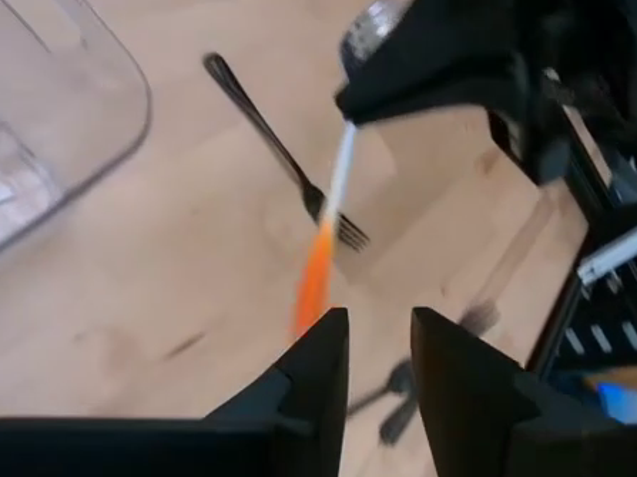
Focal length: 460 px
pixel (x=602, y=222) range from camera - 630 millimeters
depth at pixel (x=141, y=144) - 281 millimeters
camera range to pixel (x=446, y=178) - 461 millimeters
pixel (x=344, y=227)/pixel (x=110, y=227) farther from lens - Pixel (x=344, y=227)
farther item, pixel (x=602, y=175) vs pixel (x=191, y=60) - Pixel (x=602, y=175)
